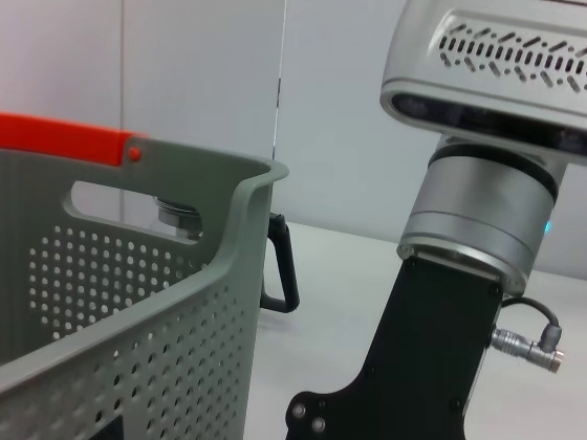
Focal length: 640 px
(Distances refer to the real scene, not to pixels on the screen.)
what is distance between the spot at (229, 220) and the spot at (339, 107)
roughly 66.1 cm

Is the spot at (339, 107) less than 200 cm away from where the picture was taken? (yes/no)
yes

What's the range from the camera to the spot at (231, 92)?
roughly 83.6 cm

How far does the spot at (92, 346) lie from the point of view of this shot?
roughly 21.5 cm

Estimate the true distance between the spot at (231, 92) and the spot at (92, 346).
roughly 65.6 cm

